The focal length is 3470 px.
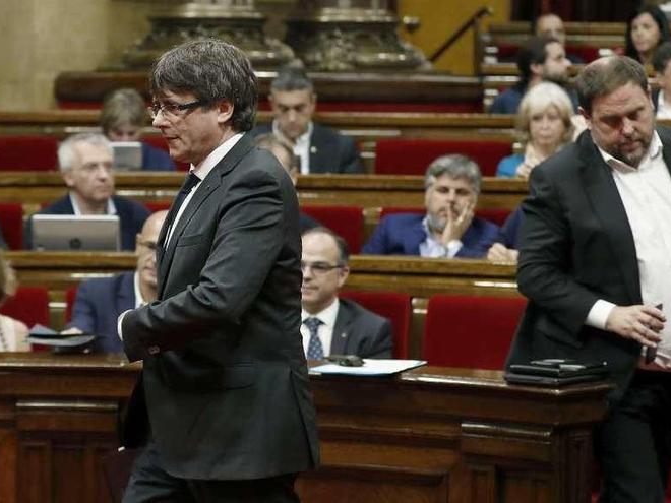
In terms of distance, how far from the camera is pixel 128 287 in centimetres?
959

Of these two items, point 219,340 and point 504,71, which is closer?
point 219,340

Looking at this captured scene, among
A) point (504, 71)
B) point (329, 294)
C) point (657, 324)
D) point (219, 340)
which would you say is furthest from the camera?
point (504, 71)

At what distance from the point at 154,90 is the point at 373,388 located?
165cm

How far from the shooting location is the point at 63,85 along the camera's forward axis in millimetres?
18595

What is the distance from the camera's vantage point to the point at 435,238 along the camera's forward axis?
11.5 m

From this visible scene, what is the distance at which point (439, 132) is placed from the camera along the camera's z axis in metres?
15.4

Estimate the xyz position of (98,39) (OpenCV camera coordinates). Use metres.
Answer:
(-1.33, -1.19, 19.39)

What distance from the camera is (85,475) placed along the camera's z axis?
7380 millimetres

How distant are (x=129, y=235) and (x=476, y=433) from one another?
523 cm

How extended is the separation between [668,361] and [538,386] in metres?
0.40

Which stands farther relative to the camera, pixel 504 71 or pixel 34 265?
pixel 504 71

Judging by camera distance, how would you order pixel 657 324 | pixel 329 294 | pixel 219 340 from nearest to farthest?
pixel 219 340, pixel 657 324, pixel 329 294

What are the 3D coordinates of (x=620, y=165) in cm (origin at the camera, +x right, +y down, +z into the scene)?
(59, -18, 713)

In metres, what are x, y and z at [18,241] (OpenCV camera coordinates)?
(-1.14, -0.04, 12.53)

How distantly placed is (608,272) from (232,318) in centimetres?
175

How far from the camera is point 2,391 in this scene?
24.3 feet

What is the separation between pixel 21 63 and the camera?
62.1 ft

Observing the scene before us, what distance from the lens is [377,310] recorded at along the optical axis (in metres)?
9.56

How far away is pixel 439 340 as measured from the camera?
915cm

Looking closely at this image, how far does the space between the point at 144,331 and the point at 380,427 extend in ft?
5.55

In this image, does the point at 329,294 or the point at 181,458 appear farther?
the point at 329,294

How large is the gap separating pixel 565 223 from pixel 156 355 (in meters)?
1.70
